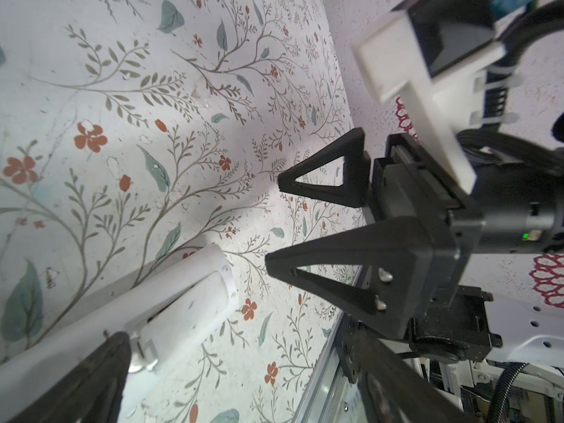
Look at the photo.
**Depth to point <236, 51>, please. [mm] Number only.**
241

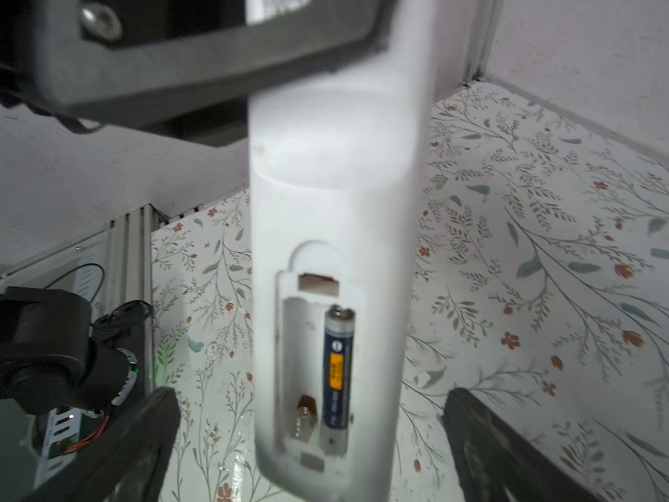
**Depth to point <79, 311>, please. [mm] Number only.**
247

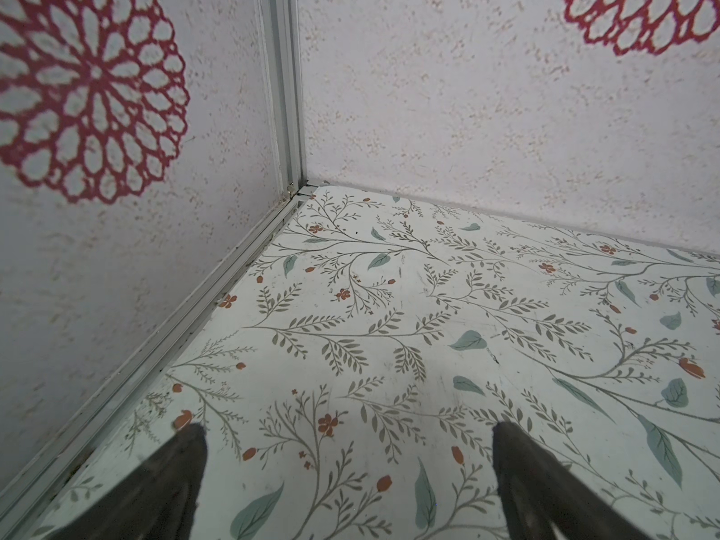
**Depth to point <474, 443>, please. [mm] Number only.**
201

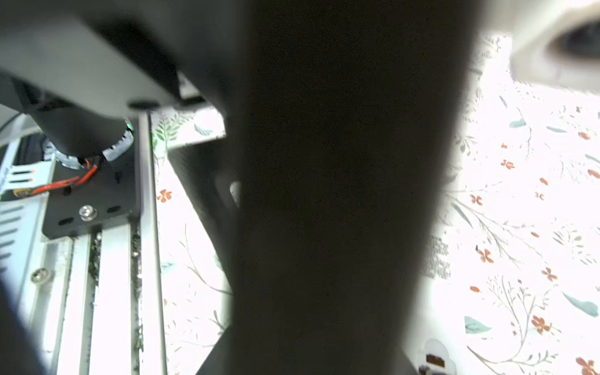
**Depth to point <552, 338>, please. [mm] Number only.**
205

